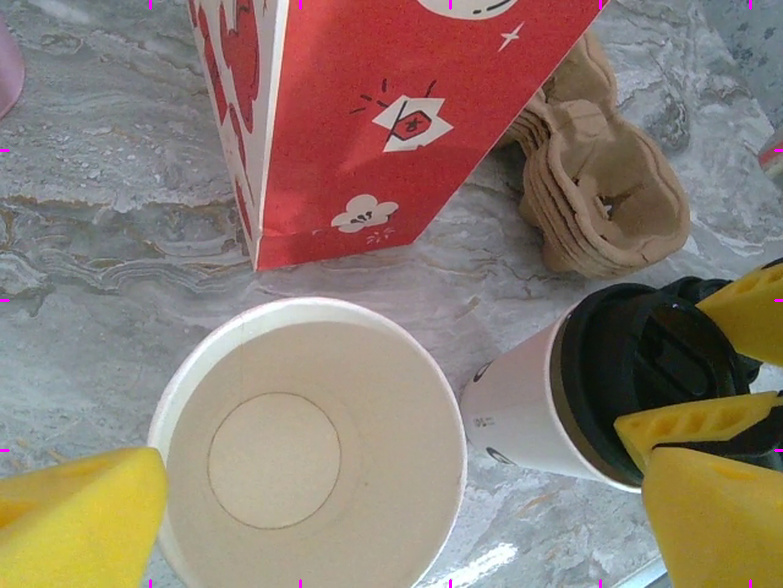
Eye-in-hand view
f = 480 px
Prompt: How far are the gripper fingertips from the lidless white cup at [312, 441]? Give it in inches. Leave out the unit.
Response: 5.9

